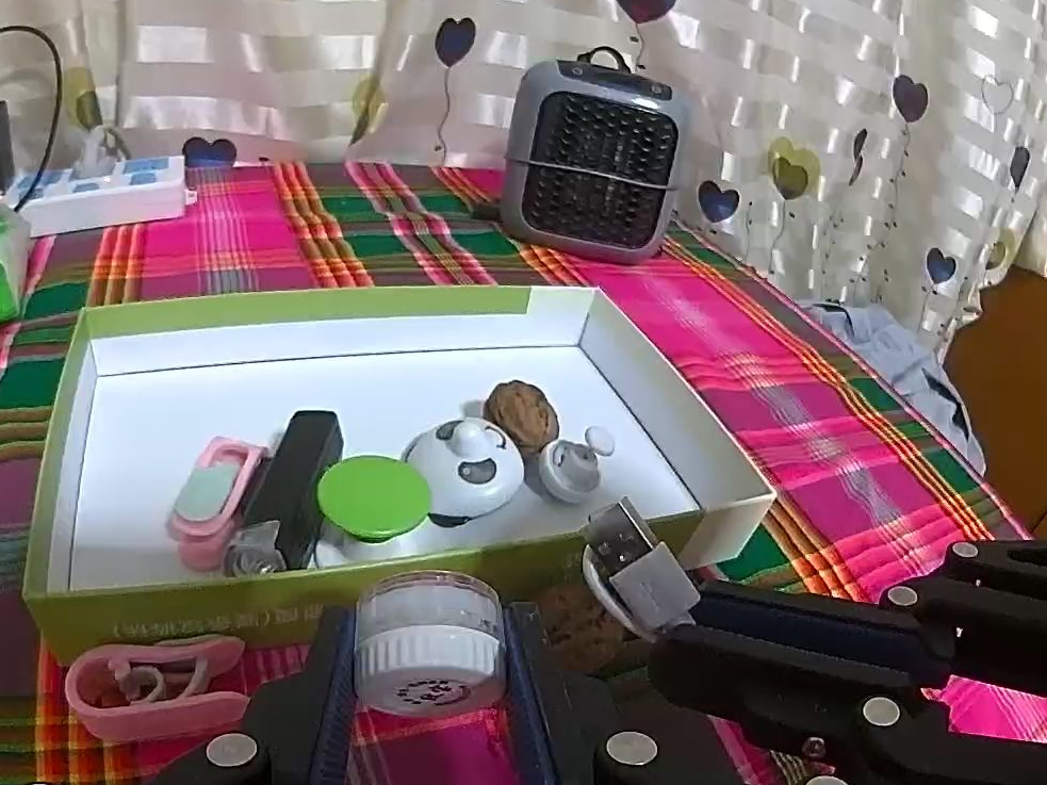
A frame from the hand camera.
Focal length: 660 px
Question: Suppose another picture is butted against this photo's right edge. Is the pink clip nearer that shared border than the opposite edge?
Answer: No

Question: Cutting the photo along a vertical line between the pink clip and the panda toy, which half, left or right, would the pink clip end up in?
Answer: Left

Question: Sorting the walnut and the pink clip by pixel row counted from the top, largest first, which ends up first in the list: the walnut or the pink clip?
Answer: The pink clip

